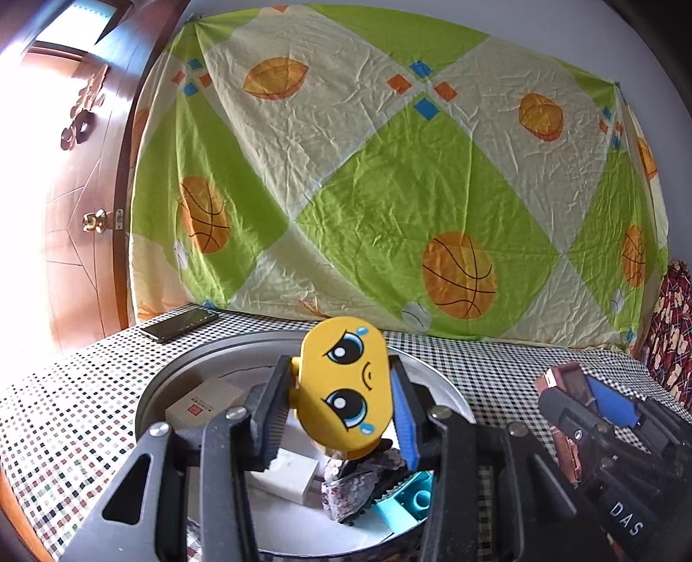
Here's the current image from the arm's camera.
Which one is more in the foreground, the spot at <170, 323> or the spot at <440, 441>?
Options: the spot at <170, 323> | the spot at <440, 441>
the spot at <440, 441>
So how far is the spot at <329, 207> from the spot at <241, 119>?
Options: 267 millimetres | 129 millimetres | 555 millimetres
267 millimetres
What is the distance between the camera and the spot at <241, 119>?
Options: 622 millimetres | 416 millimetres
416 millimetres
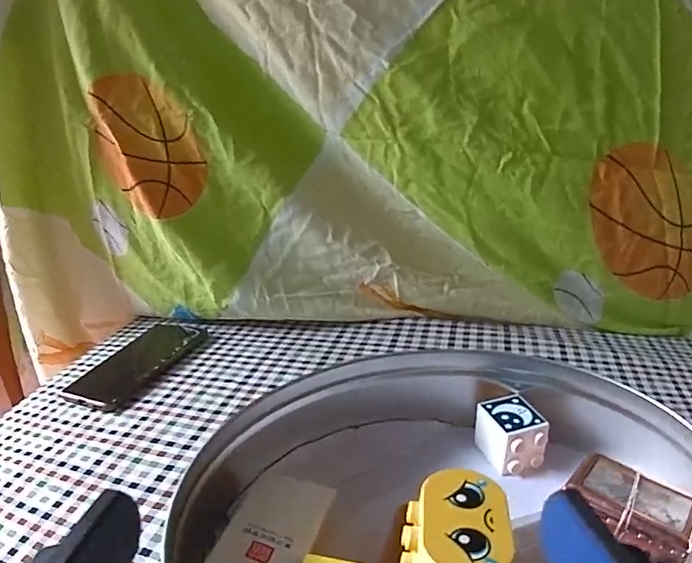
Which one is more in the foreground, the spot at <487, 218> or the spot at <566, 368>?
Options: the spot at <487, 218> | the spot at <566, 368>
the spot at <566, 368>
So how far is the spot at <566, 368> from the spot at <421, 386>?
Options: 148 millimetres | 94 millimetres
94 millimetres
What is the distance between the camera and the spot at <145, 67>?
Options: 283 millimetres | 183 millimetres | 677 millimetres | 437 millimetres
437 millimetres
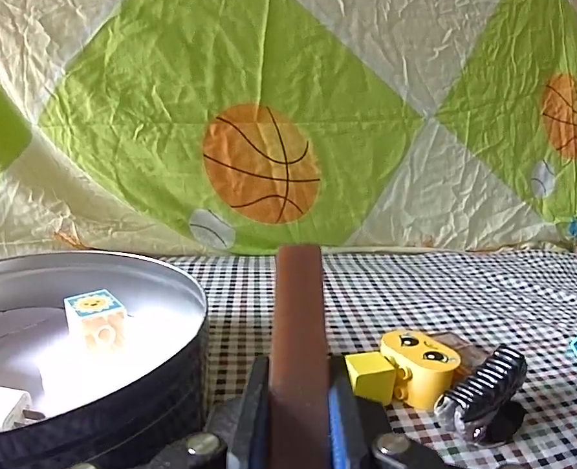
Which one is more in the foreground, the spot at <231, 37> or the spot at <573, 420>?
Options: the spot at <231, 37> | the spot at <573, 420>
the spot at <573, 420>
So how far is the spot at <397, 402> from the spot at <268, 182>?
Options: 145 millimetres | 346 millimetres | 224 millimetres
346 millimetres
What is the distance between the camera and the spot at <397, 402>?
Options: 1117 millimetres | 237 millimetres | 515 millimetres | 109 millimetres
237 millimetres
